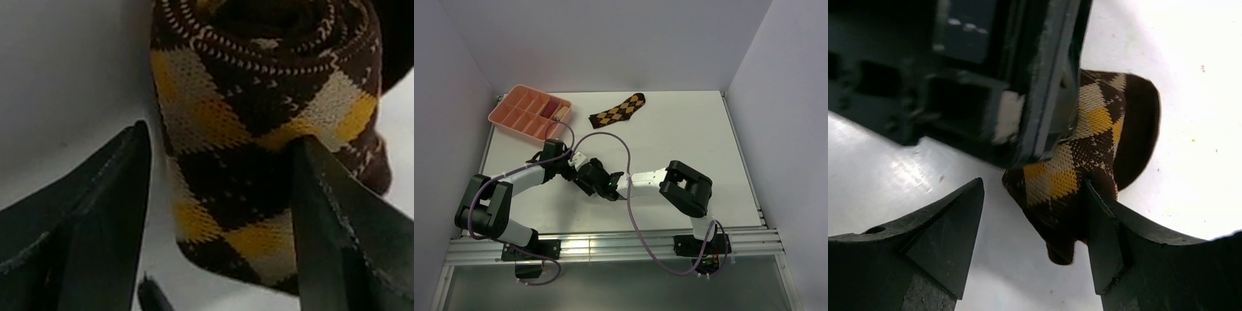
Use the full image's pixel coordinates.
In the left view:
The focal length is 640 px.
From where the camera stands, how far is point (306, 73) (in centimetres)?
13.2

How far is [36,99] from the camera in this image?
0.489 ft

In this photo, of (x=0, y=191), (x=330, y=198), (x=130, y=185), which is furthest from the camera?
(x=0, y=191)

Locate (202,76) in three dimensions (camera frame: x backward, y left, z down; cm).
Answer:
(-13.6, 0.1, -1.7)

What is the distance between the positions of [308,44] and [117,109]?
2.16 inches

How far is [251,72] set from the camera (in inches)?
5.16

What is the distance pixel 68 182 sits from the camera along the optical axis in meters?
0.109

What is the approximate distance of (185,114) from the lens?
0.474 feet

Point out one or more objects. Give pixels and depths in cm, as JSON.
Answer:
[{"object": "rolled sock", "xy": [269, 63], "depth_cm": 13.0}]

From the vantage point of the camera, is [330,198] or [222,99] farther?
[222,99]

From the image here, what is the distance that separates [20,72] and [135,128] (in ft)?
0.093

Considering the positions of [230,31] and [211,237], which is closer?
[230,31]

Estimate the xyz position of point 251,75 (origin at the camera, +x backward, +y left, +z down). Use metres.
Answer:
(-0.131, -0.009, -0.017)

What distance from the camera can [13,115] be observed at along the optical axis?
14.8 centimetres

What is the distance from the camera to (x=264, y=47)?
0.135m

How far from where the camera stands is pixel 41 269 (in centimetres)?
7.7
